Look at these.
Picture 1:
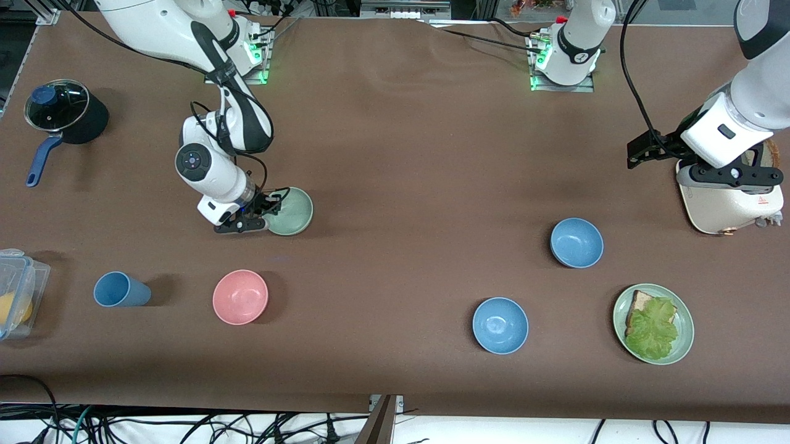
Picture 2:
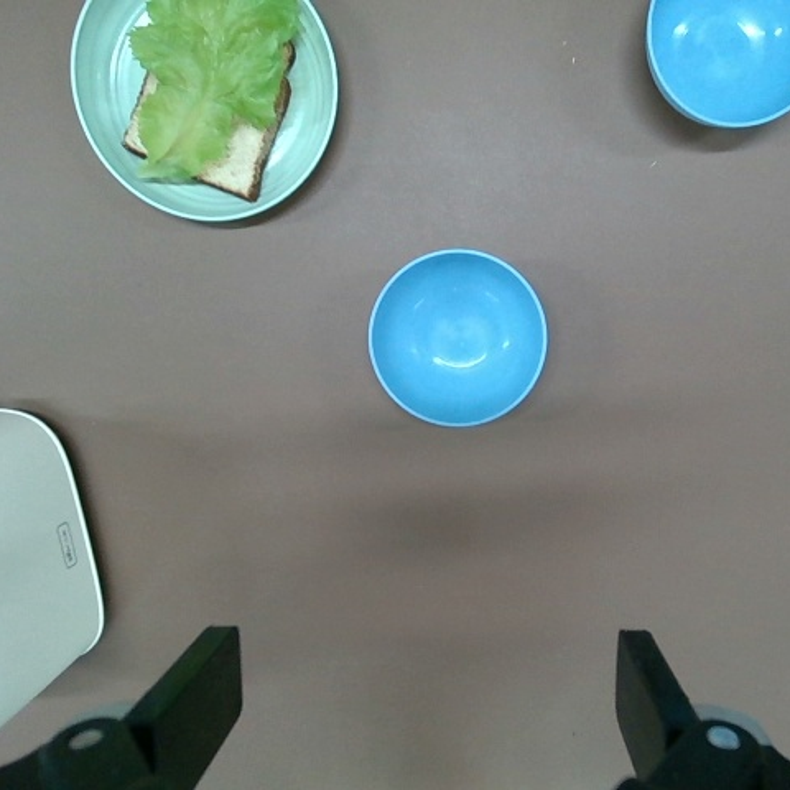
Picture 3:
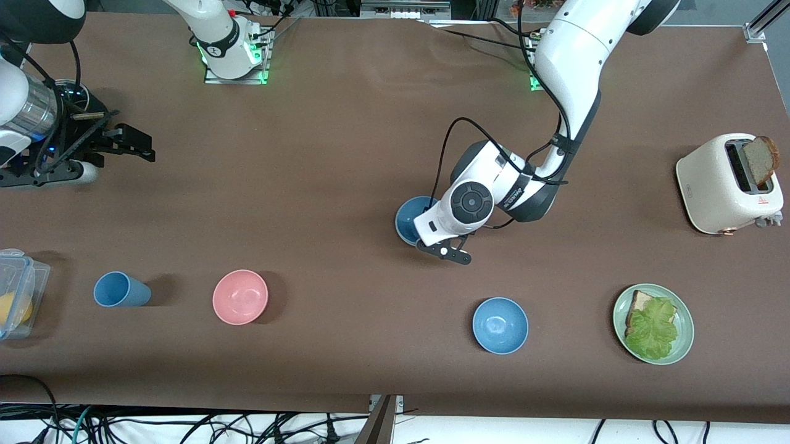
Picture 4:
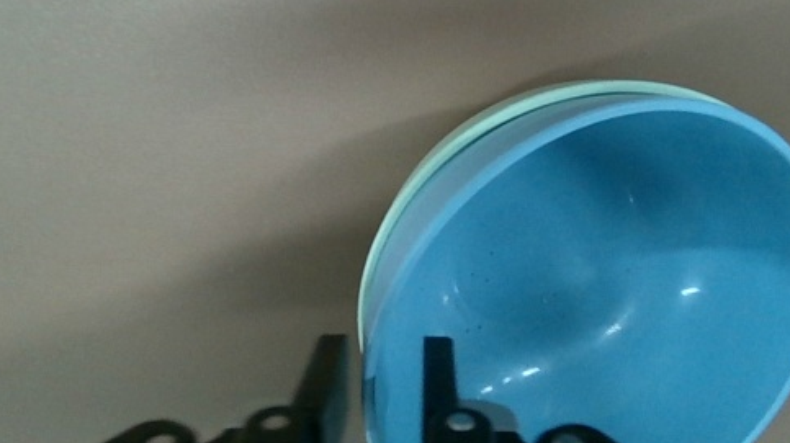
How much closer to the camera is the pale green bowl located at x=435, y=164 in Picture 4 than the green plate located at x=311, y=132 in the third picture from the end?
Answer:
31.7 cm
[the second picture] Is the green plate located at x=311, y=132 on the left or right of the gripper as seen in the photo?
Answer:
left
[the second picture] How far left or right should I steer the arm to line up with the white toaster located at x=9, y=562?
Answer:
32.2 cm to the left
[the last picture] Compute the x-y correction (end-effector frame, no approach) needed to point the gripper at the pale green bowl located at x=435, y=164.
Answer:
1.4 cm to the right, then 5.3 cm up
